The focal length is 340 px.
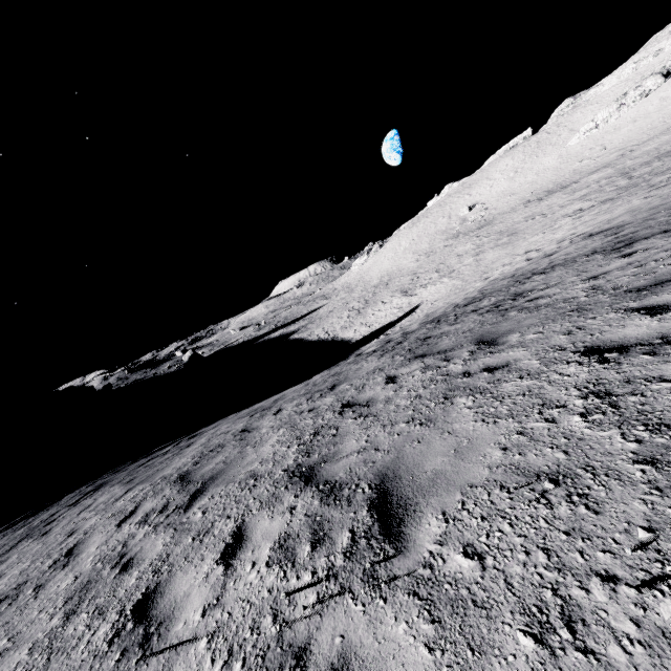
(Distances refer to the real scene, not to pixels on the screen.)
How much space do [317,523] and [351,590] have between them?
982 mm

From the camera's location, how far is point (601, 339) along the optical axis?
13.7 feet

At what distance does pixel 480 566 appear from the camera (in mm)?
2178

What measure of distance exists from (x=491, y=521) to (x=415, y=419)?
7.11 feet

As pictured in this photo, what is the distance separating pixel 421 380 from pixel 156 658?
480 cm

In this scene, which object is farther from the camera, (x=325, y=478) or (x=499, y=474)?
(x=325, y=478)

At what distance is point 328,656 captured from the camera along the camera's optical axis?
2.14 metres

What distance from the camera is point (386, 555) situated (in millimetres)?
2637

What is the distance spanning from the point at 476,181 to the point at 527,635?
82994mm

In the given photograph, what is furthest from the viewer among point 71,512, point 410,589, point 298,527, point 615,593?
point 71,512

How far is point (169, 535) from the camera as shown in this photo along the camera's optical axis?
4840mm

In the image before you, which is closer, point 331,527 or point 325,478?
point 331,527

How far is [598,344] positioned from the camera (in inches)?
161

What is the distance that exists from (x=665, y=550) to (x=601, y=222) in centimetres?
1855

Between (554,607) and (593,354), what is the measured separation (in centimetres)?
308

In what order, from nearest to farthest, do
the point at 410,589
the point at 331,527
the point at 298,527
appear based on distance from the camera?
the point at 410,589
the point at 331,527
the point at 298,527

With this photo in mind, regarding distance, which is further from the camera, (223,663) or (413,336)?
(413,336)

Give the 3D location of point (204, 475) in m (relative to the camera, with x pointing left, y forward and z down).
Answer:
(2.61, 6.70, 2.80)

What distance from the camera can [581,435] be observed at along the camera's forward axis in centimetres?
283

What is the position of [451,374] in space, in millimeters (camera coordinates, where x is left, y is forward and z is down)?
(-1909, 5527, 648)

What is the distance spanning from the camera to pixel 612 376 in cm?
336

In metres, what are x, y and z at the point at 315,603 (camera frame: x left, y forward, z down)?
(0.16, 2.56, 2.04)

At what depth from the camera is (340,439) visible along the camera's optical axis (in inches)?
203
